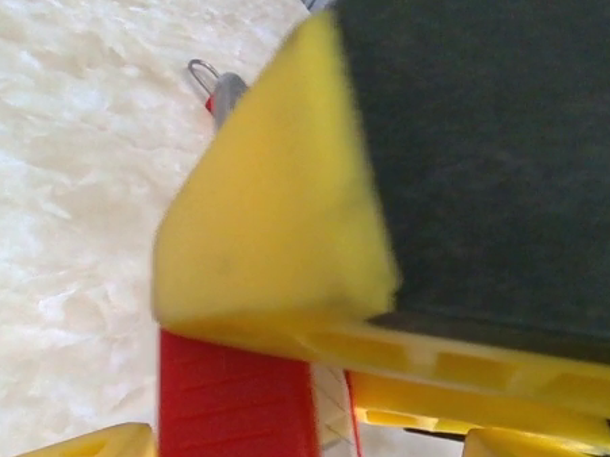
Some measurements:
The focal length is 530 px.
Operator: From where this photo was taken, how far away is pixel column 190, row 348? Reply in plain English.
Robot: 75 millimeters, roughly.
Operator: distance camera pixel column 195, row 121
Reply in plain English.
Robot: 443 millimeters from the camera.
Operator: Distance of pixel column 96, row 284 relative to pixel column 195, row 121? Reply in plain English.
Robot: Best guess: 191 millimeters.
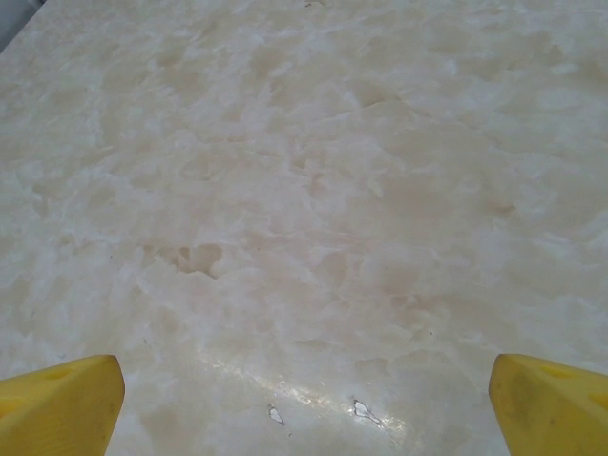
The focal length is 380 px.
Operator: From where this photo was taken, how far away is pixel column 157, row 373? Reply in plain English.
Robot: 256 millimeters, roughly.
Operator: distance camera pixel column 453, row 121
Reply in plain English.
Robot: 285 millimeters from the camera.
Operator: Distance of pixel column 477, row 38 relative to pixel column 75, row 270? Reply in plain English.
Robot: Best guess: 398 millimeters.
